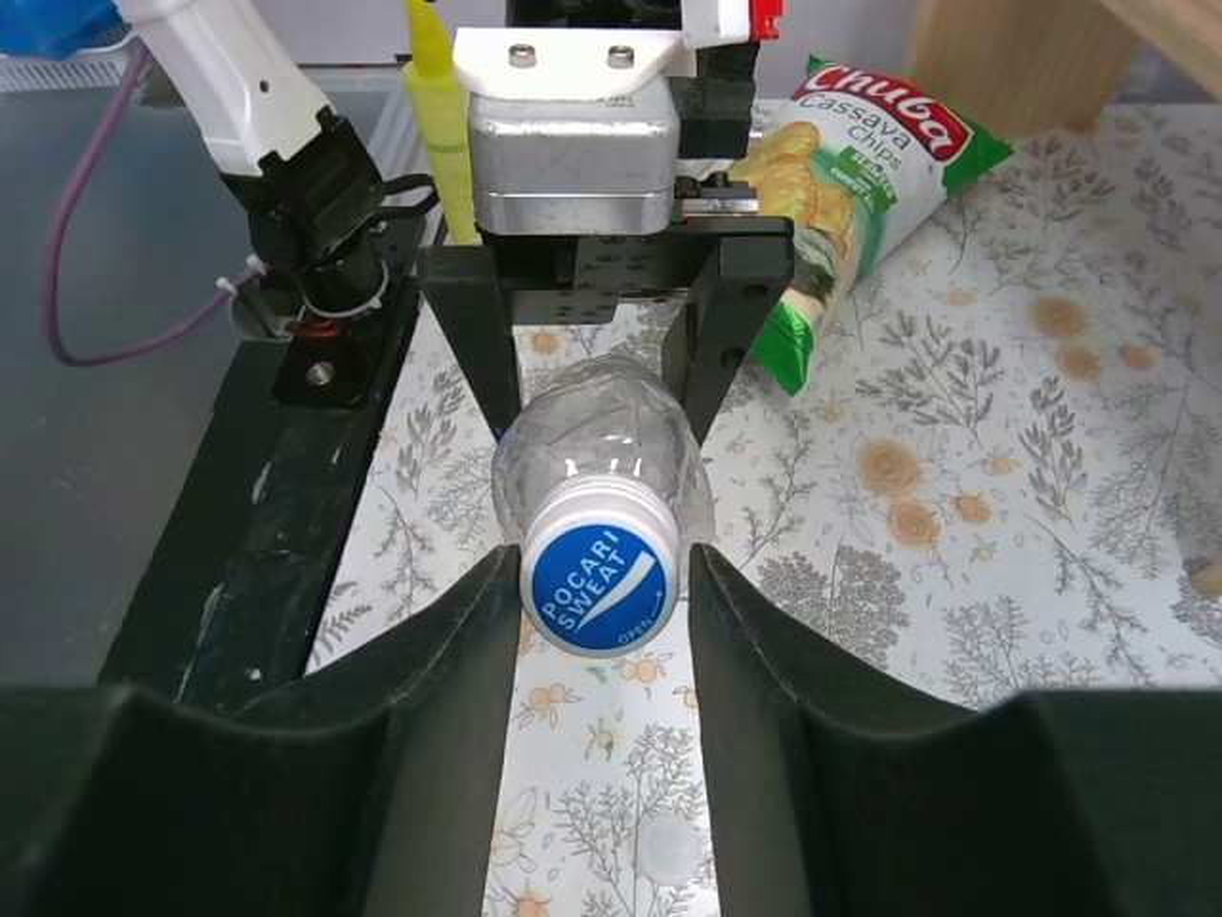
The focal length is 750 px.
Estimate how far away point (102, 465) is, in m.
0.519
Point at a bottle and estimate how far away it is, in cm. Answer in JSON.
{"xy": [600, 482], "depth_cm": 14.4}
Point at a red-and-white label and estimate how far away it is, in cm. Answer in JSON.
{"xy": [930, 123], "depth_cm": 50.5}
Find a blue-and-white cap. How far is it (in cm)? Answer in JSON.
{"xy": [600, 553], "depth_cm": 13.3}
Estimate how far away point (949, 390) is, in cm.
49.7
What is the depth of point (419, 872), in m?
0.073
